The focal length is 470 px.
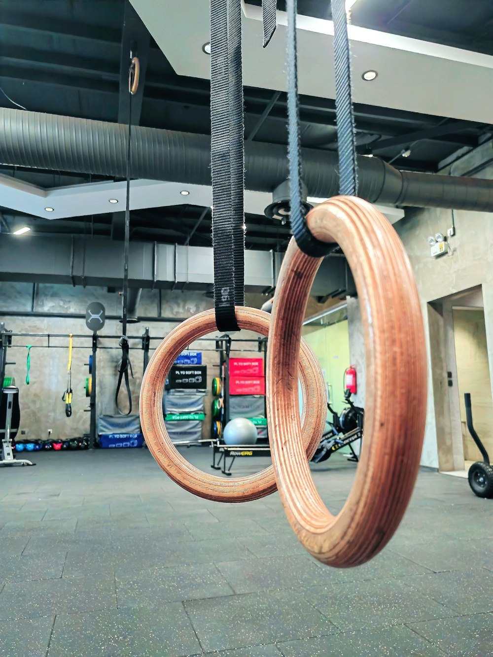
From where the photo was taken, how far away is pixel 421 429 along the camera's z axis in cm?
34

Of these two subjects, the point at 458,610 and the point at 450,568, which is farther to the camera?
the point at 450,568

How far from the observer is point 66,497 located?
4.81 meters

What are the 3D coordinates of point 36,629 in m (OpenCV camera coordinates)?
(-0.90, 1.29, 2.01)

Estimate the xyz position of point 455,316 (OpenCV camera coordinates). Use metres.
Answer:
(3.55, -0.21, 7.97)

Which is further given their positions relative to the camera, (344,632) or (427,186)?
(427,186)

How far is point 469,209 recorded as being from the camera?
487cm

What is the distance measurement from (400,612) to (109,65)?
4.64 meters

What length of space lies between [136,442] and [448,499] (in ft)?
22.9

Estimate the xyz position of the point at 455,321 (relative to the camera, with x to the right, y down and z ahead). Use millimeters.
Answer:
(3540, -125, 7957)

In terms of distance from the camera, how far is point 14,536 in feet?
11.2

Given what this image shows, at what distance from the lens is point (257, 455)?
8.34 metres

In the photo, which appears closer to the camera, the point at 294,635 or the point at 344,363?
the point at 294,635

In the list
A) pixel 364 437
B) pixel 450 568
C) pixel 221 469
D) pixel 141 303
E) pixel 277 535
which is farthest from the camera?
pixel 141 303

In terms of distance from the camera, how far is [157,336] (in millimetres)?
10781

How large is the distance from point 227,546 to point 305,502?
2955mm

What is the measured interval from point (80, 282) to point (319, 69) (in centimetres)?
544

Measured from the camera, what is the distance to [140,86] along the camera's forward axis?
12.9ft

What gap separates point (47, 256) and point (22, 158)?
12.1 ft

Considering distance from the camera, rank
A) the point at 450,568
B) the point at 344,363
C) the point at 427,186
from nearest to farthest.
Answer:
the point at 450,568, the point at 427,186, the point at 344,363

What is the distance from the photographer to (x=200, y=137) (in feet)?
13.6

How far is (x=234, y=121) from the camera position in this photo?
0.75m

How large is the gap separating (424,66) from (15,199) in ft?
15.6
